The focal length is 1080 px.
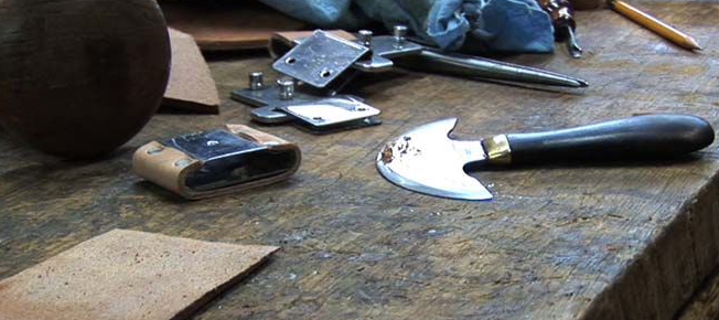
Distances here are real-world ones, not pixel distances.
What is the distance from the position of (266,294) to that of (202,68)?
46 centimetres

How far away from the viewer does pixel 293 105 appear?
3.12ft

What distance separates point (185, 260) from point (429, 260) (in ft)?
0.46

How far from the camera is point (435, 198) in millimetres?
741

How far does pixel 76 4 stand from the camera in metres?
0.76

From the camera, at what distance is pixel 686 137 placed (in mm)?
810

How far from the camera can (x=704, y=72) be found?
108 cm

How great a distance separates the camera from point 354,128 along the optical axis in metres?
0.91

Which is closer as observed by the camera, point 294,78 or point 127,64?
point 127,64

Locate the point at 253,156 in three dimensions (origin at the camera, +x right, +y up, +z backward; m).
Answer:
(-0.08, 0.00, -0.77)

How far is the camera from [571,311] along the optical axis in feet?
1.87

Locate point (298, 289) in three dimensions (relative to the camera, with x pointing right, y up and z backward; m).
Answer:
(-0.03, -0.07, -0.60)

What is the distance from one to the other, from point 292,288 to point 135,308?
89 millimetres

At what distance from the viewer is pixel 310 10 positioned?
46.6 inches

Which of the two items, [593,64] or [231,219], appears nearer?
[231,219]

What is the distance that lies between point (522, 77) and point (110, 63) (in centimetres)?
44

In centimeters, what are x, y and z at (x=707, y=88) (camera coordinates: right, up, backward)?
(33, 7, -102)

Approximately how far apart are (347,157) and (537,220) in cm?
19

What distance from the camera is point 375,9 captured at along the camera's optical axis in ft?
3.97

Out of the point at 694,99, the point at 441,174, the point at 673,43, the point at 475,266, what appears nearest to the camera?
the point at 475,266

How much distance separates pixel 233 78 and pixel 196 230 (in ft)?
1.32

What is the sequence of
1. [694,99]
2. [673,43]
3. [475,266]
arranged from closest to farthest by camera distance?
1. [475,266]
2. [694,99]
3. [673,43]
